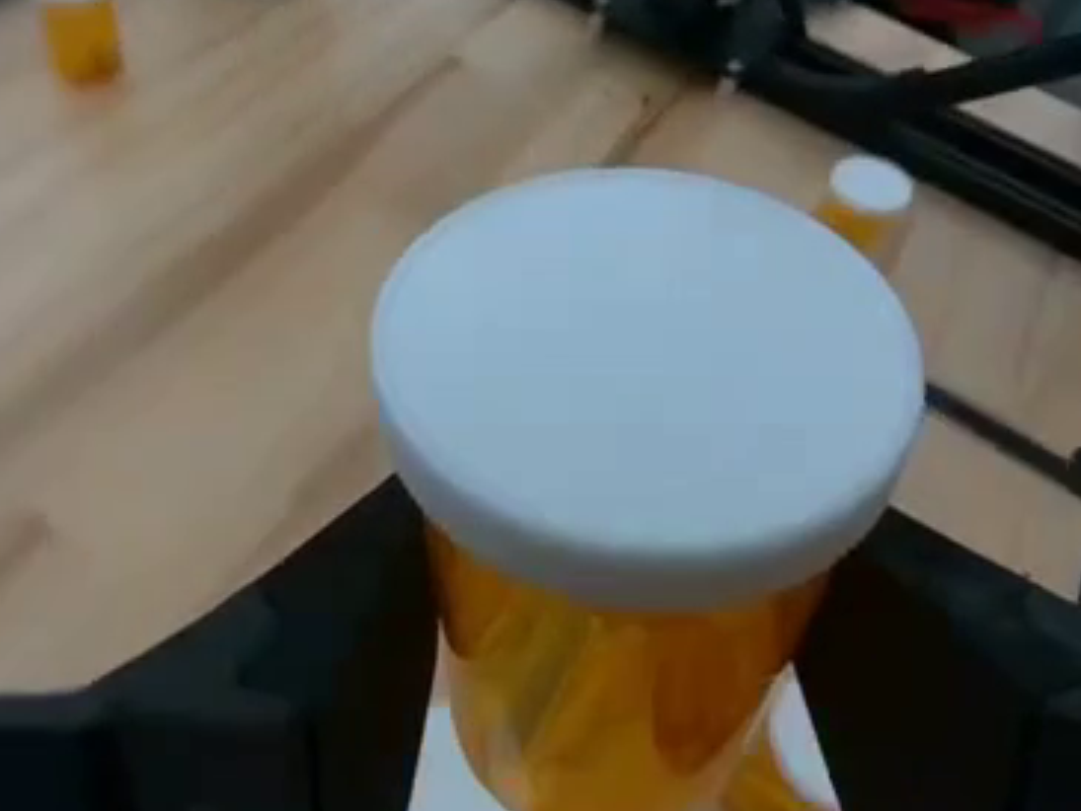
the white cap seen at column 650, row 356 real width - 44 millimeters
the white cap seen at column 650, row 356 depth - 80 millimeters
